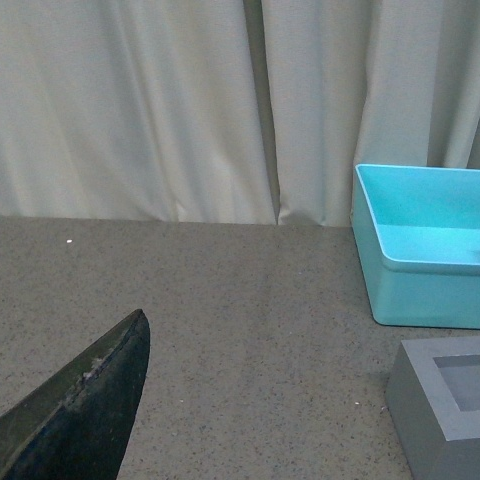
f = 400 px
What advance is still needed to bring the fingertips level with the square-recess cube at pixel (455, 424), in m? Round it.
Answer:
Looks like 0.10m.
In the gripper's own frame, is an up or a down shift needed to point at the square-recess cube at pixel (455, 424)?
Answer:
The gripper should go down.
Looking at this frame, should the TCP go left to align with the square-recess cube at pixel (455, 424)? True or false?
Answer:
false
